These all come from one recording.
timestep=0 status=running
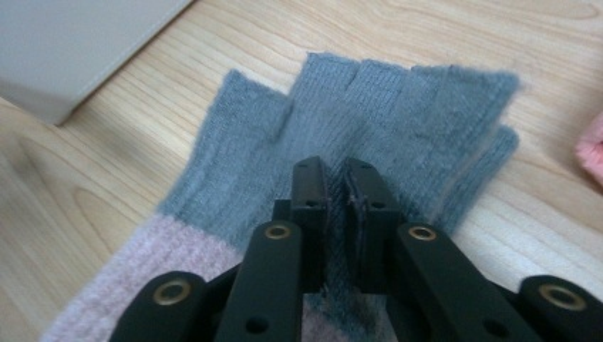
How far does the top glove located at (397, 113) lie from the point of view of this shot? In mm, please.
Approx. 127 mm
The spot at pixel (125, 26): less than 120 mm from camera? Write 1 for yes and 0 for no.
0
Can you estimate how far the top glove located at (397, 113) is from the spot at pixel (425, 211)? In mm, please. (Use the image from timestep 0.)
Approx. 46 mm
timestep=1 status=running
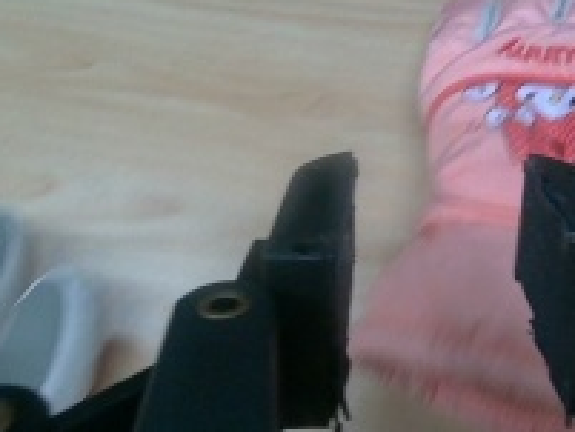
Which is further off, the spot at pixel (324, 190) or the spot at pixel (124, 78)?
The spot at pixel (124, 78)
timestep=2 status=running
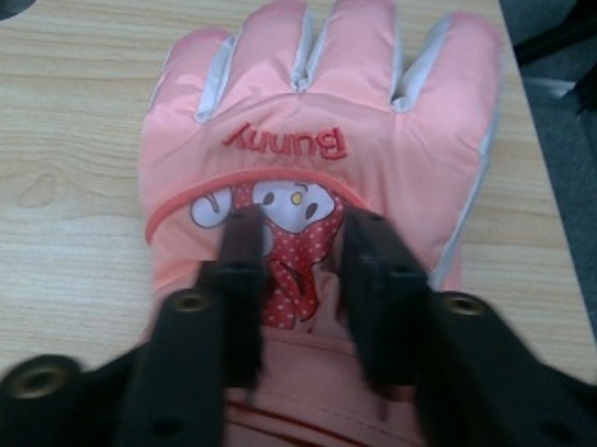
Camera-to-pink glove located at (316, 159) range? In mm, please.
Approx. 101 mm
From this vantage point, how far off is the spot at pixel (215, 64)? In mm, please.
Approx. 124 mm
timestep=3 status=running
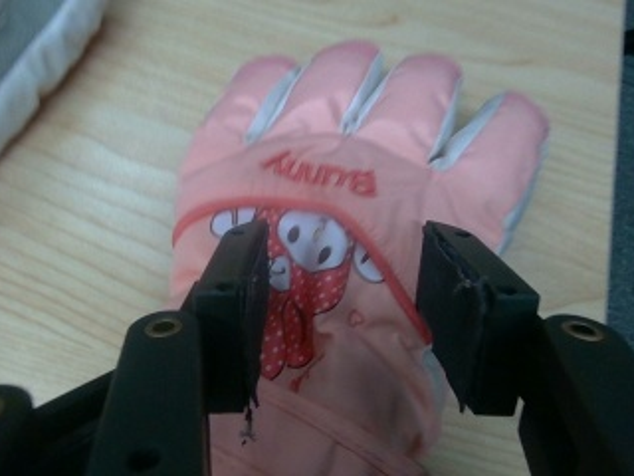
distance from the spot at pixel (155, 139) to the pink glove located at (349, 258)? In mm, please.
Approx. 94 mm
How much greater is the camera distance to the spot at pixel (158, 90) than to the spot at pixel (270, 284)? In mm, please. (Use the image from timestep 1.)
Approx. 195 mm
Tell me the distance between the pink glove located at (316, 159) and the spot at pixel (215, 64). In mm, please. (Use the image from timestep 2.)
Approx. 50 mm
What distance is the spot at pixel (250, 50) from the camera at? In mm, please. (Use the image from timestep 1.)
Approx. 278 mm
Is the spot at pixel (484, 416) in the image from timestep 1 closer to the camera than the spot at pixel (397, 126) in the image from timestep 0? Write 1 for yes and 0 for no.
0
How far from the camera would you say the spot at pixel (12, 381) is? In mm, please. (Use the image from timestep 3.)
Approx. 129 mm
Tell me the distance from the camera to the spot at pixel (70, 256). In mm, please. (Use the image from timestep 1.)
Approx. 228 mm
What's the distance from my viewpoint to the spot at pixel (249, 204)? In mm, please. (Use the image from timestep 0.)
Approx. 109 mm
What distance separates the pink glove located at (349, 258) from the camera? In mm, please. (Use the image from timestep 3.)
Approx. 125 mm
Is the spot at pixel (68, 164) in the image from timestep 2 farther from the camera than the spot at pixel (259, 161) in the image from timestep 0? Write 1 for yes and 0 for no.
1
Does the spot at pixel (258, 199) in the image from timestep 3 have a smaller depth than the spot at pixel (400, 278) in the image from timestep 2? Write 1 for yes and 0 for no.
0
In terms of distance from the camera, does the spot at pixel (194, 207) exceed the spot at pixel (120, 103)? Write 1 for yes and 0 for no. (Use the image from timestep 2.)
0
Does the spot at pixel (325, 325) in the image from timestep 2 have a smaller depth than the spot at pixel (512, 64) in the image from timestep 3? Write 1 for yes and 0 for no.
1
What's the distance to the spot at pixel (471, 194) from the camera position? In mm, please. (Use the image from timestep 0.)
Approx. 105 mm
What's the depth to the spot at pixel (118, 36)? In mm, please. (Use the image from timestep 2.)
Approx. 176 mm
